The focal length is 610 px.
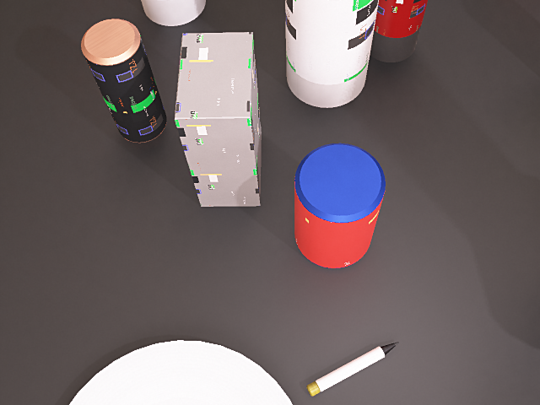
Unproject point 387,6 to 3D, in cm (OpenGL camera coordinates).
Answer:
(11.9, 19.8, -61.4)

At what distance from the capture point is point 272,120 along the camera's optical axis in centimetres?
65.5

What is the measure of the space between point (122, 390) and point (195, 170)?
0.199 m

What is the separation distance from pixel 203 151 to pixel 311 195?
10.1cm

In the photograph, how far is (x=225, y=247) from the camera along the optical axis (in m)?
0.590

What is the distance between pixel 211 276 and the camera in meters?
0.578

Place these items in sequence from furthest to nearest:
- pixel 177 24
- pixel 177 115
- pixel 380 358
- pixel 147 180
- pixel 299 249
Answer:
pixel 177 24
pixel 147 180
pixel 299 249
pixel 380 358
pixel 177 115

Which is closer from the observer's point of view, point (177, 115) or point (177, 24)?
point (177, 115)

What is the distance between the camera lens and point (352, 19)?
0.546m

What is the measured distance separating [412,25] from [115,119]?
322 mm

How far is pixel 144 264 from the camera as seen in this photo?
58.5cm

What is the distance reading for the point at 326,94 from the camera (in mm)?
639

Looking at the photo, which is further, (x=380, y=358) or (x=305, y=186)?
(x=380, y=358)

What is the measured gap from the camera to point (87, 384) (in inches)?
20.52

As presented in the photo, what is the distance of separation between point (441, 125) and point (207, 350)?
0.336m

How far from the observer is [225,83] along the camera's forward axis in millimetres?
488

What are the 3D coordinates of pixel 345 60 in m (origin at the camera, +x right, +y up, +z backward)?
(0.074, 0.138, -0.594)
